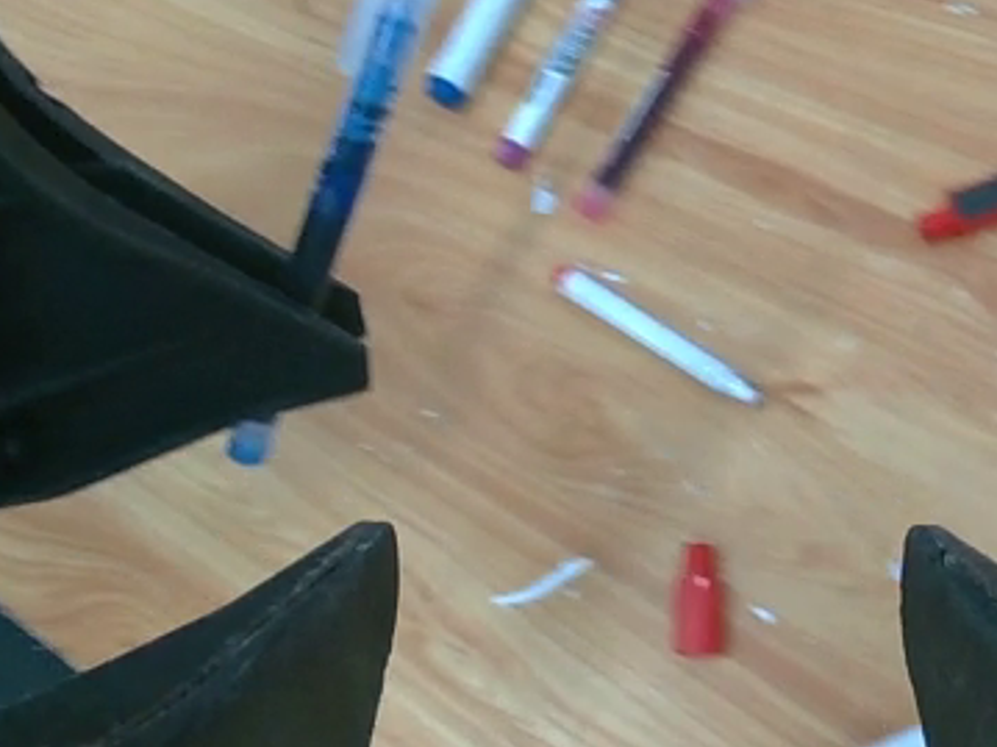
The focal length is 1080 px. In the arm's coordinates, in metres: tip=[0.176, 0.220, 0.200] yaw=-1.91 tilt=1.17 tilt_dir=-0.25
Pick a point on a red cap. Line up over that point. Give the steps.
Red cap: pixel (698, 587)
Going straight down, the gripper lands at: (757, 653)
Gap right in the picture ≈ -0.016 m
Gap up in the picture ≈ 0.019 m
Picture right, in the arm's axes = (cos(yaw), sin(yaw)) = (cos(-1.91), sin(-1.91)) = (-0.333, -0.943)
Picture up, in the arm's axes = (-sin(yaw), cos(yaw)) = (0.943, -0.333)
Move = gap right × picture right + gap up × picture up = -0.016 × (-0.333, -0.943) + 0.019 × (0.943, -0.333) = (0.023, 0.009) m
New position = tip + move = (0.176, 0.220) + (0.023, 0.009) = (0.199, 0.229) m
Length of the move = √(0.023² + 0.009²) = 0.025 m
Lined up before the move (within 0.02 m)? 0.025 ≥ 0.02, so no
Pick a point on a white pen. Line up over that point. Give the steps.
White pen: pixel (573, 281)
Going straight down, the gripper lands at: (757, 653)
Gap right in the picture ≈ -0.058 m
Gap up in the picture ≈ 0.123 m
Picture right, in the arm's axes = (cos(yaw), sin(yaw)) = (cos(-1.91), sin(-1.91)) = (-0.333, -0.943)
Picture up, in the arm's axes = (-sin(yaw), cos(yaw)) = (0.943, -0.333)
Move = gap right × picture right + gap up × picture up = -0.058 × (-0.333, -0.943) + 0.123 × (0.943, -0.333) = (0.135, 0.014) m
New position = tip + move = (0.176, 0.220) + (0.135, 0.014) = (0.311, 0.234) m
Length of the move = √(0.135² + 0.014²) = 0.136 m
Lined up before the move (within 0.02 m)? 0.136 ≥ 0.02, so no
